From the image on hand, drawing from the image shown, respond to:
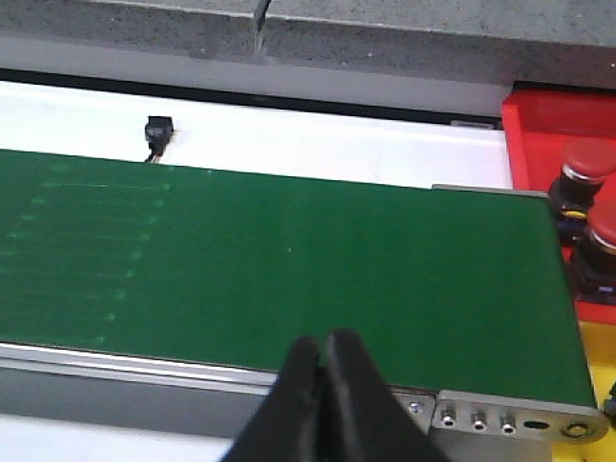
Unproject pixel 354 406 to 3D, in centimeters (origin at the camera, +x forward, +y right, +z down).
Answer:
(8.7, 0.6, 2.3)

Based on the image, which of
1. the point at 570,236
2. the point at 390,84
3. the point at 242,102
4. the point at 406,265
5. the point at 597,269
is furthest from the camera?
the point at 242,102

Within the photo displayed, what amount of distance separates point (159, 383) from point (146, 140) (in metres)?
0.276

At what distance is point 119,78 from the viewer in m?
0.613

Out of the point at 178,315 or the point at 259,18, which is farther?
the point at 259,18

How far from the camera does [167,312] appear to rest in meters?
0.344

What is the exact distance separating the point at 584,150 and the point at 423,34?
0.163m

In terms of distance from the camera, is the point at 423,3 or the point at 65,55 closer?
the point at 423,3

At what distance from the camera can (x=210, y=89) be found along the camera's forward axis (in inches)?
23.90

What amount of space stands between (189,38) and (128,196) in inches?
8.03

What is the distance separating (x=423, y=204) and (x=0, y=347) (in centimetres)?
25.1

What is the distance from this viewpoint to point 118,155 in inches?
21.49

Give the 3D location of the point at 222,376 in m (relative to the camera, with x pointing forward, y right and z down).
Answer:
(0.324, -0.042, 0.072)

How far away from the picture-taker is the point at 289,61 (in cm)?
57.3

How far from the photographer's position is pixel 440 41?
0.519 m

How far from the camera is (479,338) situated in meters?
0.335

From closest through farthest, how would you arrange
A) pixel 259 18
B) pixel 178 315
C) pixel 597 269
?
1. pixel 178 315
2. pixel 597 269
3. pixel 259 18

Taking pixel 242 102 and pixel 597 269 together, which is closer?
pixel 597 269

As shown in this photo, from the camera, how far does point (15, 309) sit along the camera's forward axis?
34.5 cm

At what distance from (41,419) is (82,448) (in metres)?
0.033

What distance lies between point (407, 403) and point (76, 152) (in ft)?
1.214

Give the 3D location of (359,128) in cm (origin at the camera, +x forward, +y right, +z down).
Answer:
(58.0, 4.7, -9.3)

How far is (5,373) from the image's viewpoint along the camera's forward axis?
34.3 centimetres
